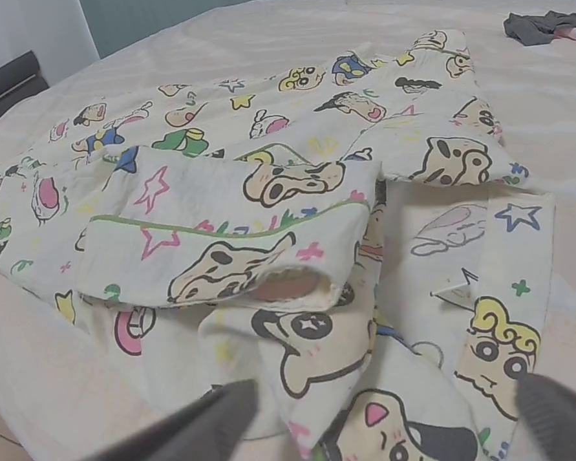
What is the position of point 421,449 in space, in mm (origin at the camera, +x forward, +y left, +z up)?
(85, -36, -67)

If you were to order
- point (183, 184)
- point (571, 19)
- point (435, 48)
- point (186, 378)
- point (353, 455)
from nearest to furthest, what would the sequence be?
point (353, 455), point (186, 378), point (183, 184), point (435, 48), point (571, 19)

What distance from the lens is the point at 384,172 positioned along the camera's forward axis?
0.557 ft

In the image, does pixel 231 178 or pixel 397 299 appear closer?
pixel 397 299

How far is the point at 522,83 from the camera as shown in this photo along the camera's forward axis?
0.823 ft

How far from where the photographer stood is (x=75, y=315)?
165mm

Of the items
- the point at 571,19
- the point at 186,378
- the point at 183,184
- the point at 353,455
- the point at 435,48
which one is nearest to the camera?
the point at 353,455

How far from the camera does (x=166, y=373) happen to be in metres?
0.132

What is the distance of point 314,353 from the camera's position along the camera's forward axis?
9.9 centimetres

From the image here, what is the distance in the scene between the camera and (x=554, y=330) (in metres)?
0.100

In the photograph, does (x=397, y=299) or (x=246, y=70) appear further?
(x=246, y=70)

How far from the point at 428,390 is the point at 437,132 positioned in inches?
5.52

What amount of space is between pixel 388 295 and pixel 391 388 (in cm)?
4.2

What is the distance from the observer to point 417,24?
47.7 centimetres

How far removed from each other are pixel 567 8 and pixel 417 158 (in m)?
0.866

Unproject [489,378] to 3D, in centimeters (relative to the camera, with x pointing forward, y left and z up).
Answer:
(9.6, -6.7, -5.3)

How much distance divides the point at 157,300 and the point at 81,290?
5.4 cm

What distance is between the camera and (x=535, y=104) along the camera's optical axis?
0.719 ft

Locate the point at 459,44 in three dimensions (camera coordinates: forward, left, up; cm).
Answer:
(29.8, -17.7, 20.5)

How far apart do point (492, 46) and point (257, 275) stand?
44.2 cm

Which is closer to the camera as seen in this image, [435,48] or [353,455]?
[353,455]

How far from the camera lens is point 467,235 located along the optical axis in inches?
5.52

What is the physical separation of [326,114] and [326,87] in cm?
7.1
